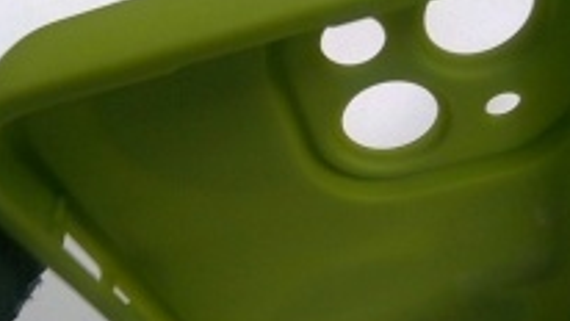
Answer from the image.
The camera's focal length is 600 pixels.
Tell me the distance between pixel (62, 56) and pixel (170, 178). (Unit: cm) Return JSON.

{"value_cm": 2.2}

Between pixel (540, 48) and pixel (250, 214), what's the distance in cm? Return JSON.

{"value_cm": 4.2}

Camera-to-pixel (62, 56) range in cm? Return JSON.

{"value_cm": 6.1}

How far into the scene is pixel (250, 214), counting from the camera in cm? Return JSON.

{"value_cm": 8.2}

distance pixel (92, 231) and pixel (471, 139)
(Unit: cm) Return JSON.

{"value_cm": 5.1}

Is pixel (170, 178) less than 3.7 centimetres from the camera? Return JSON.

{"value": false}

